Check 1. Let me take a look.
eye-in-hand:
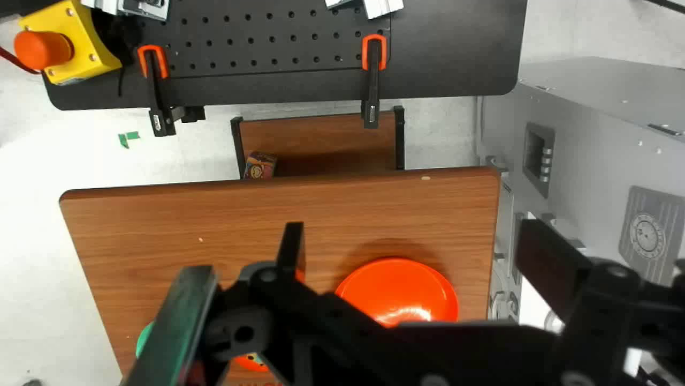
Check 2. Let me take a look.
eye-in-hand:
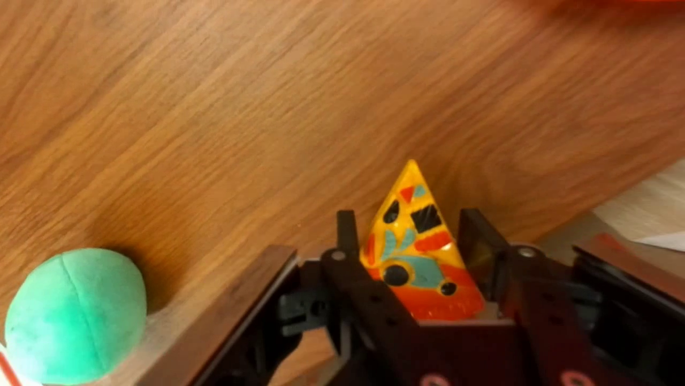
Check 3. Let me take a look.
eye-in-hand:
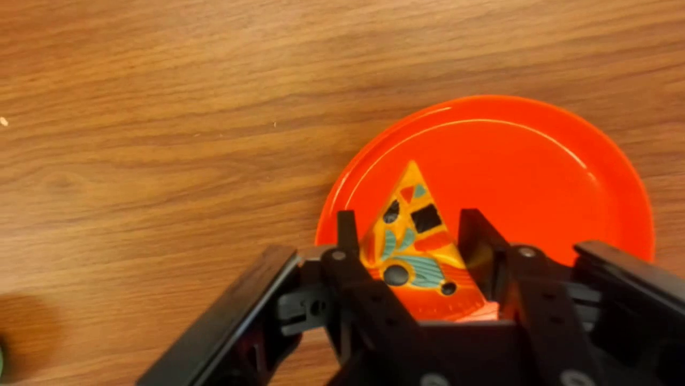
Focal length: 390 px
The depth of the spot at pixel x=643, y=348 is 10.2 cm.
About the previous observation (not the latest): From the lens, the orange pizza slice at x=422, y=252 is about 15.7 cm away.
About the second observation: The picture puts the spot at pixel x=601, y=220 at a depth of 19.5 cm.
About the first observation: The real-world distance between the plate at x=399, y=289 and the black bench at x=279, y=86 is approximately 32.8 cm.
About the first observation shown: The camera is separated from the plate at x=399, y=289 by 57.3 cm.
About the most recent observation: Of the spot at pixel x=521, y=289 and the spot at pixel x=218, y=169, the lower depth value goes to the spot at pixel x=521, y=289.
